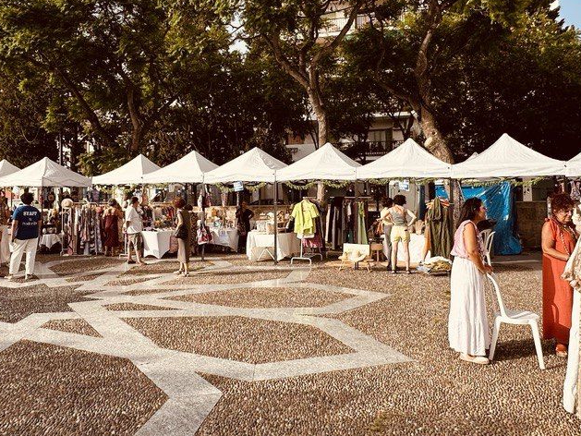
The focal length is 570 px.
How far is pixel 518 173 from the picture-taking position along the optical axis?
13.1 metres

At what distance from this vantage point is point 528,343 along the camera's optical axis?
6.66m

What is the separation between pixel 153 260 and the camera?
15141 mm

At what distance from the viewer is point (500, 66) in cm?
2700

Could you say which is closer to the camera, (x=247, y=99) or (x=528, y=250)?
(x=528, y=250)

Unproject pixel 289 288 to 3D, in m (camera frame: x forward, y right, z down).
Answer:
(10.37, -0.03, 1.25)

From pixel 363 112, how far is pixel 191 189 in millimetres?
9857

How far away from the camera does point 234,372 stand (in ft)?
18.0

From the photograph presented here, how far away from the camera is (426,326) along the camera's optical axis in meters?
7.41

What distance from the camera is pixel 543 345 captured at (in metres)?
6.49

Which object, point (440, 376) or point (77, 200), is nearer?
point (440, 376)

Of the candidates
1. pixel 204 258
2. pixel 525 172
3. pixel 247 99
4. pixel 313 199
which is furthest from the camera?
pixel 247 99

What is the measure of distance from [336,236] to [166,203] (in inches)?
256

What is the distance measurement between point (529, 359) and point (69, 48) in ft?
61.3

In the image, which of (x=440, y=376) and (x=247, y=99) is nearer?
(x=440, y=376)

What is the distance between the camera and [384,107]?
29.2m

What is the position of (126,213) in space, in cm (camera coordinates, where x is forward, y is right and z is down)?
(1505, -442, -14)

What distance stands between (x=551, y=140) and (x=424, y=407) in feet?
86.6

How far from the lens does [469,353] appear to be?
588 cm

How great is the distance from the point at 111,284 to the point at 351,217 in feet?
24.2

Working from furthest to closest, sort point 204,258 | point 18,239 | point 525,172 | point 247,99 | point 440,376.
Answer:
point 247,99, point 204,258, point 525,172, point 18,239, point 440,376

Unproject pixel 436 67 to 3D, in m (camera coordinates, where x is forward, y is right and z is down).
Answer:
(25.63, 6.59, -6.86)

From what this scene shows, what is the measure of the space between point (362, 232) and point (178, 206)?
4.63m
